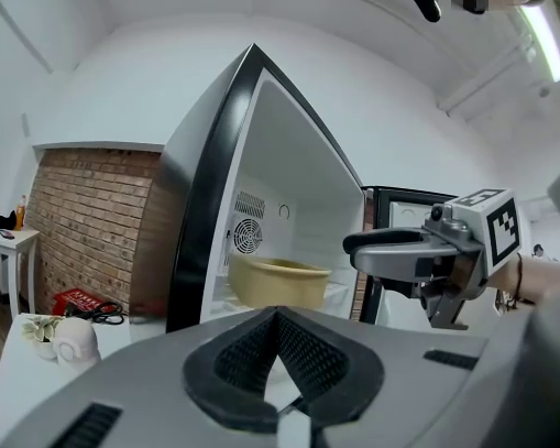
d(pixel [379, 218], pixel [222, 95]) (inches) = 15.5
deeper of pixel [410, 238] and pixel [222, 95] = pixel [410, 238]
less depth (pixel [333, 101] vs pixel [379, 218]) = pixel [379, 218]
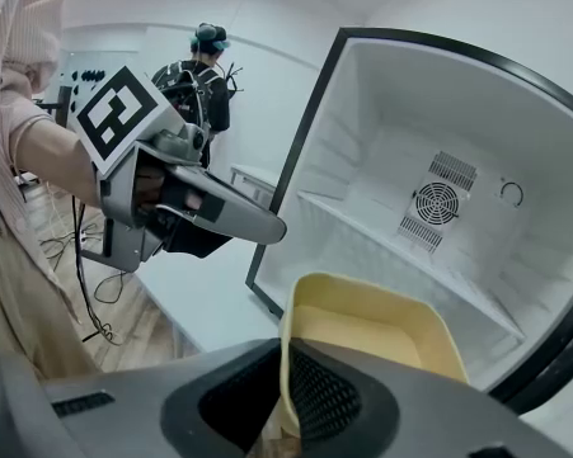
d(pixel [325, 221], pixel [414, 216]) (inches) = 7.2
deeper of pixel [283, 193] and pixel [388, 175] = pixel [388, 175]
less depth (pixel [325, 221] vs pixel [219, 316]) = pixel [219, 316]
